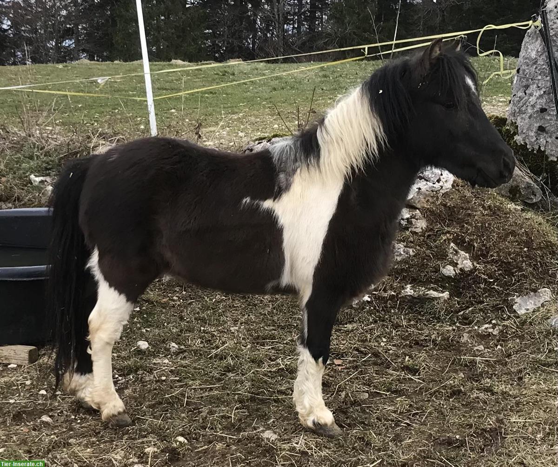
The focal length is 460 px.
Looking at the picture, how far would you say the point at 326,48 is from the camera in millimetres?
23547

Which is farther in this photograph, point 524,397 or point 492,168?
point 524,397

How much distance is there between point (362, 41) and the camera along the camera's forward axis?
21.8 meters

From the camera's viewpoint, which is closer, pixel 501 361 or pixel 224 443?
pixel 224 443

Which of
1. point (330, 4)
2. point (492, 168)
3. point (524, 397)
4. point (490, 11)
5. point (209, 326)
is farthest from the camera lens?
point (330, 4)

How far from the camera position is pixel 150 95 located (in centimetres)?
592

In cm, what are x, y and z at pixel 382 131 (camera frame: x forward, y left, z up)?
(227, -51, 50)

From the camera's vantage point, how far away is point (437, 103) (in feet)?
7.25

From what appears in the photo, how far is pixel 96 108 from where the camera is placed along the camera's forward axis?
392 inches

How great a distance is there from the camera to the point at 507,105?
8.22 m

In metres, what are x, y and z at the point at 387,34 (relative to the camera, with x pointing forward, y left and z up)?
(22.23, -5.26, 9.63)

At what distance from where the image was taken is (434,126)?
2238 millimetres

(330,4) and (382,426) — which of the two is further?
(330,4)

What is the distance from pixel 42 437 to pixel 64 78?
44.2 ft

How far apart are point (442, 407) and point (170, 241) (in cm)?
180

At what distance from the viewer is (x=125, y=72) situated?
1512 cm

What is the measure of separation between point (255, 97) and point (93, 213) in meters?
9.64

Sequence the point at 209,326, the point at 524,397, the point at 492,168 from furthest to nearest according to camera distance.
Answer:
the point at 209,326 → the point at 524,397 → the point at 492,168

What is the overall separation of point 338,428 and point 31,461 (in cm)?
152

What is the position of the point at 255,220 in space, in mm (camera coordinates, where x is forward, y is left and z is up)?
(2299, 115, 63)

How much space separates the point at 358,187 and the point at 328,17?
85.2 ft

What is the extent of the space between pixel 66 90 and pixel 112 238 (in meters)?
11.0

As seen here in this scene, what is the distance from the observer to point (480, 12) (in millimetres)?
21750
